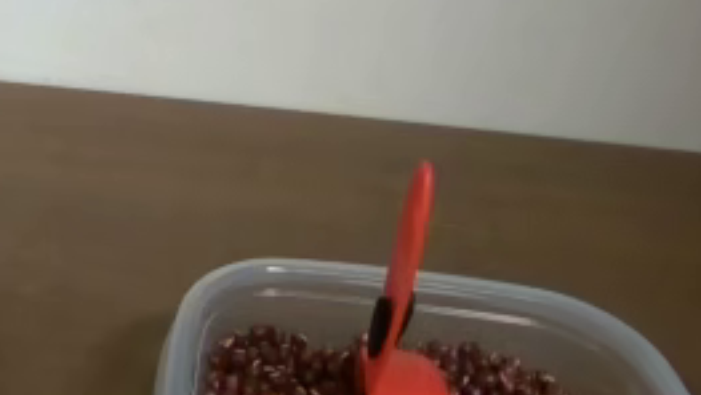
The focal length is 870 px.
From the camera's viewpoint, is point (601, 81) closer in than point (86, 313)? (yes/no)
Answer:
no
I'm trying to figure out if point (265, 70) or point (9, 345) is closer to the camera. Which?
Answer:
point (9, 345)
So how far is point (249, 105) from point (9, 345)?
Answer:
311 mm
